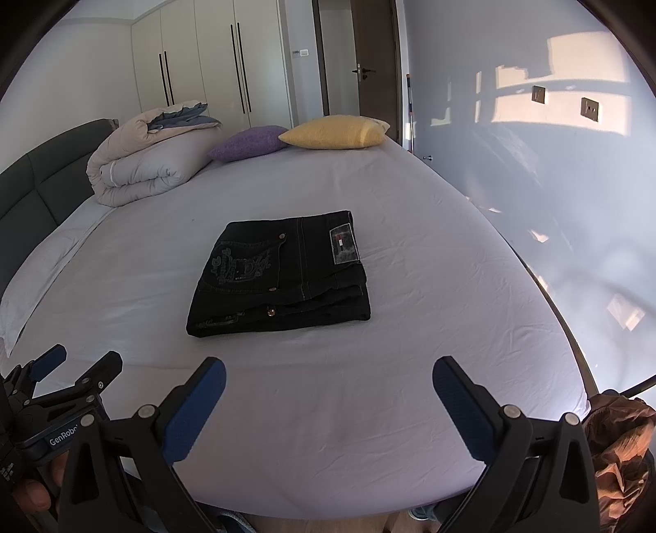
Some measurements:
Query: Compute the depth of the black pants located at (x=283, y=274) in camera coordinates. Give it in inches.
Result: about 15 in
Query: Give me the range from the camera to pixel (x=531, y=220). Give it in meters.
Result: about 1.03 m
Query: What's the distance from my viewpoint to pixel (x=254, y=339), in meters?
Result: about 0.33 m
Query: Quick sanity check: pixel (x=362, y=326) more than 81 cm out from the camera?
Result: no
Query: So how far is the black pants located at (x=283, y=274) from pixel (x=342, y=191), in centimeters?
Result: about 35 cm
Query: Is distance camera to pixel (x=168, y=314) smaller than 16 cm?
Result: no
